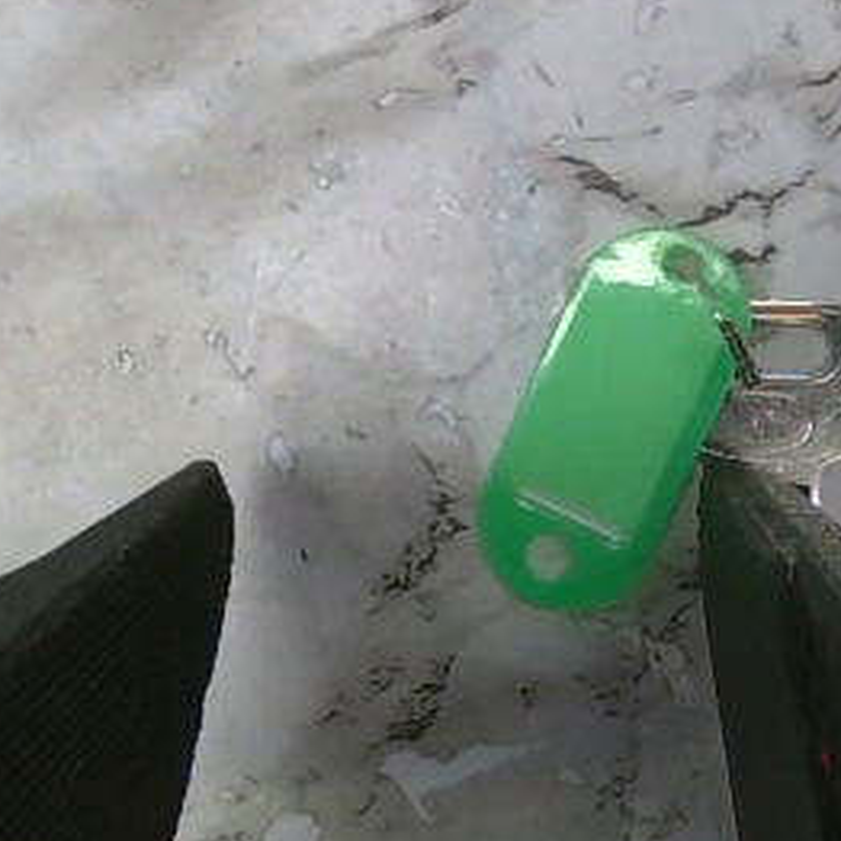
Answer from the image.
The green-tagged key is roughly 22 mm across.
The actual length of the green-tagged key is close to 48 mm.
